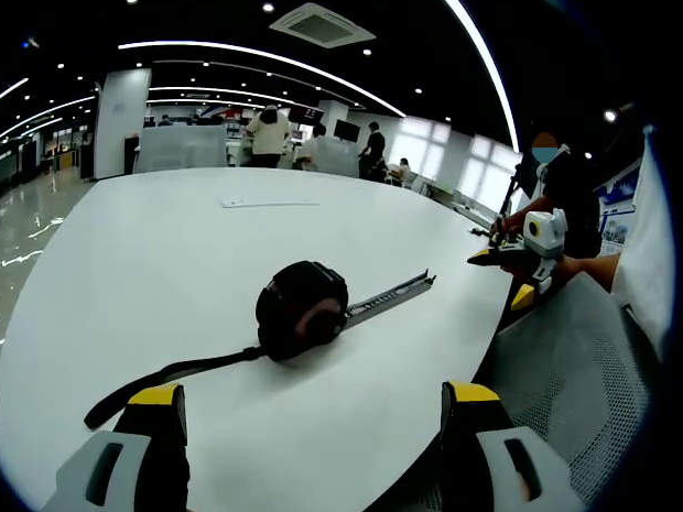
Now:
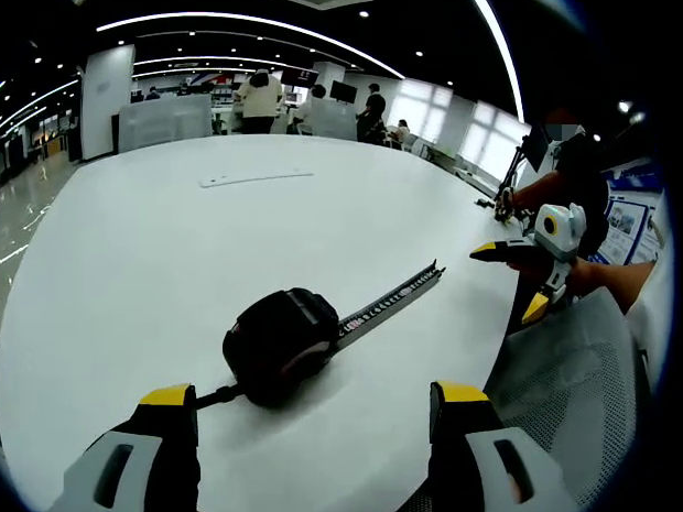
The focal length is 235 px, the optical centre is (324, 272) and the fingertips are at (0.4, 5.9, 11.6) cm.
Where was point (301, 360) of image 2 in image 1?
[318, 314]
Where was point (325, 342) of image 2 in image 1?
[337, 304]
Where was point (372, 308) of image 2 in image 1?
[373, 301]
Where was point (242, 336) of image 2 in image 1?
[276, 292]
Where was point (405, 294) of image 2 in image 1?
[401, 293]
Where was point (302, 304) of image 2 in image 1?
[321, 268]
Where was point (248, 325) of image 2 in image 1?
[281, 282]
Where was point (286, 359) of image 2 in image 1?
[307, 307]
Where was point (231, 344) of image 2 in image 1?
[266, 299]
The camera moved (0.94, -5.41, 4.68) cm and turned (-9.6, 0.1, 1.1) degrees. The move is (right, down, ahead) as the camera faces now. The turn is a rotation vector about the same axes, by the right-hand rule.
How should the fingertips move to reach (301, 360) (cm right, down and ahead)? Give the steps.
Same point in image 1: (318, 314)
Lens distortion: small
With the camera's turn undone = (318, 314) rotated by (9.6, -0.1, -1.1) degrees = (318, 274)
Disparity in y = 274 − 360 = -86 px
Pixels from centre = 274 − 272 = 2 px
Depth = (focal length × move down − pixels from centre × move ahead) / disparity = (235 × (-5.41) − 2 × 4.68) / (-86) = (-1271.35 − 9.36) / (-86) = -1280.71 / (-86) = 14.9 cm
Right of the camera ≈ -1.5 cm
Down from the camera ≈ 5.9 cm
Offset = (right, down, depth) − fingertips = (-1.5, 5.9, 14.9) − (0.4, 5.9, 11.6) = (-1.9, 0.0, 3.3) cm
Between the fingers? no
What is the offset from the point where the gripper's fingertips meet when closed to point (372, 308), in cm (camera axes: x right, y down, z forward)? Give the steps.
Same point in image 1: (373, 301)
Lens distortion: small
With the camera's turn undone = (373, 301) rotated by (9.6, -0.1, -1.1) degrees = (372, 261)
Disparity in y = 261 − 308 = -47 px
Pixels from centre = 261 − 272 = -11 px
Depth = (focal length × move down − pixels from centre × move ahead) / disparity = (235 × (-5.41) − (-11) × 4.68) / (-47) = (-1271.35 − (-51.48)) / (-47) = -1219.87 / (-47) = 26.0 cm
Right of the camera ≈ 5.5 cm
Down from the camera ≈ 4.2 cm
Offset = (right, down, depth) − fingertips = (5.5, 4.2, 26.0) − (0.4, 5.9, 11.6) = (5.1, -1.7, 14.4) cm
Between the fingers? no
